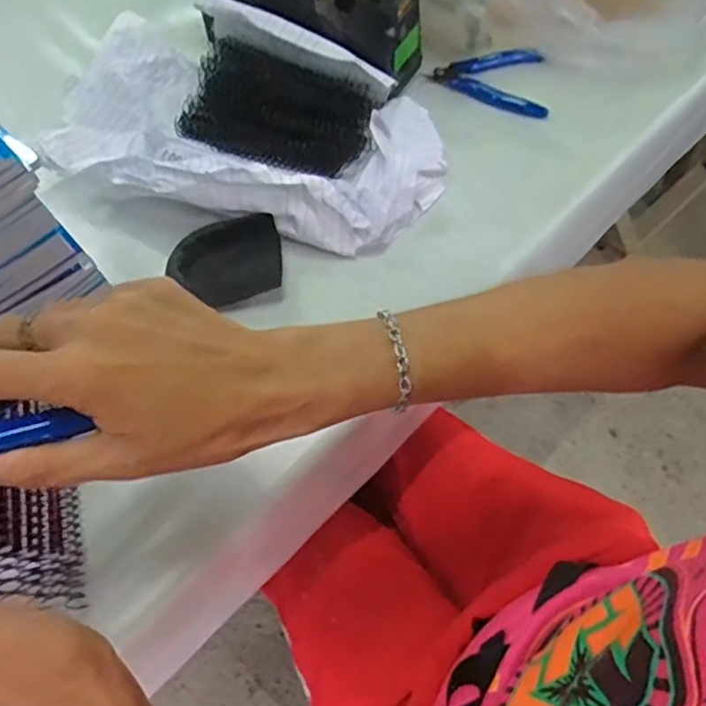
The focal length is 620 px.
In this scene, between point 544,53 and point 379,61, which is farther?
point 544,53

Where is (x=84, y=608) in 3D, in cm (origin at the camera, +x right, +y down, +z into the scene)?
(-16.4, 15.6, 38.0)

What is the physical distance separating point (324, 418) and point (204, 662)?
3.248 ft

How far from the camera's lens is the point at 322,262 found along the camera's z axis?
1.636ft

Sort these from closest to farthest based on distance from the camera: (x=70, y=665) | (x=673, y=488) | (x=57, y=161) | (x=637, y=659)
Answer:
(x=70, y=665), (x=637, y=659), (x=57, y=161), (x=673, y=488)

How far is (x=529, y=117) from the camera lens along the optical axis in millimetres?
571

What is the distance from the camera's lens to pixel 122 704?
25.1cm

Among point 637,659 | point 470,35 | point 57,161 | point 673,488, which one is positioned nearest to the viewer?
point 637,659

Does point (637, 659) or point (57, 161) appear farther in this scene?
point (57, 161)

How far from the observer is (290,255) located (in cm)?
49.8

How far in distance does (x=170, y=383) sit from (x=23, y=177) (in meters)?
0.195

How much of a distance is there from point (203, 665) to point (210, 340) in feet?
3.299

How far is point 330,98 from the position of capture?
1.837 feet

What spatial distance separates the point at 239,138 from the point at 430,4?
8.49 inches

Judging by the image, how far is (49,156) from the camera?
19.89 inches

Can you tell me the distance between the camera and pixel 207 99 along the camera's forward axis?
1.838ft

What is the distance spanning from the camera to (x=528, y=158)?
55.9 cm

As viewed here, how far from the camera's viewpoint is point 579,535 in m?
0.528

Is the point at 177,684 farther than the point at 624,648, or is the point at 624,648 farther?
the point at 177,684

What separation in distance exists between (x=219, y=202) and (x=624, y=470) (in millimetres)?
1040

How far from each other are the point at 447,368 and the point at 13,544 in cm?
24.8

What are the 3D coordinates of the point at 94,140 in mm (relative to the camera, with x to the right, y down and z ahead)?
(-214, -176, 523)

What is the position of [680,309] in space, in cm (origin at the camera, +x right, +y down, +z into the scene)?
(15.4, -2.0, 29.2)
